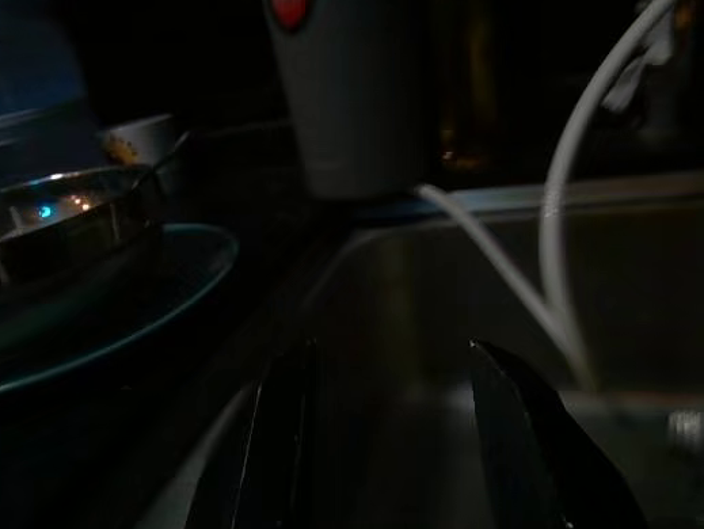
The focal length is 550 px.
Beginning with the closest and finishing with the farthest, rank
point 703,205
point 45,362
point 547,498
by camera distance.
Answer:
point 547,498, point 45,362, point 703,205

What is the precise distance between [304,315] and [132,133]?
34.6cm

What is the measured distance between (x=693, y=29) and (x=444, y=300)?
10.92 inches

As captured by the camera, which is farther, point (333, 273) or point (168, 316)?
point (333, 273)

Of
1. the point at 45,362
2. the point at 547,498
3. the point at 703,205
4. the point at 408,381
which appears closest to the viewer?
the point at 547,498

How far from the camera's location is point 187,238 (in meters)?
0.383

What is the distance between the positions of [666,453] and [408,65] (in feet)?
1.266

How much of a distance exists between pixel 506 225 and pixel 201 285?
0.883ft

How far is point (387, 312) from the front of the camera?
47.7cm

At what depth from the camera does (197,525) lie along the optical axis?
0.065m

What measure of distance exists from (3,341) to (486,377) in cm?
24.9

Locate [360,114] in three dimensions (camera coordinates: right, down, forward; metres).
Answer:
(0.006, -0.120, 0.437)

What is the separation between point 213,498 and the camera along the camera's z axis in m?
0.068

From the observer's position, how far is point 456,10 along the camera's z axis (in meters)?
0.442

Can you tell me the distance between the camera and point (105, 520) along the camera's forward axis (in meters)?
0.200

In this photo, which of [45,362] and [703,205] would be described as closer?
[45,362]

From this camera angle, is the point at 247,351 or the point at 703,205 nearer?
the point at 247,351

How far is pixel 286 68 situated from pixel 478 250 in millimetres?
220

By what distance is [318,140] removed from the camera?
0.460 m

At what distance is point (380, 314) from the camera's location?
0.472 meters

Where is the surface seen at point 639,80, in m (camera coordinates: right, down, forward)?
(0.230, -0.147, 0.439)

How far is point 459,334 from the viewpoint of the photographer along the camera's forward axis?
505 millimetres

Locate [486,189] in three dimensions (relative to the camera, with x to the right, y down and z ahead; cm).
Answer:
(11.7, -6.7, 48.2)
